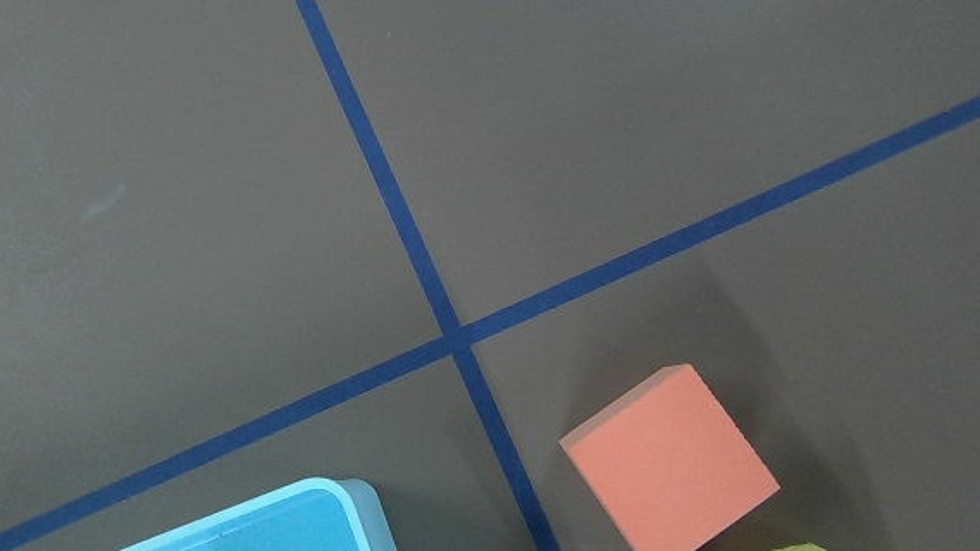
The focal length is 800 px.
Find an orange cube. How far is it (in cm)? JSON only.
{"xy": [663, 458], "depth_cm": 32.9}
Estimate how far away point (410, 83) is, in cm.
42.3
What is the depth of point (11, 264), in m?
0.427
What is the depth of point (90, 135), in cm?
43.3
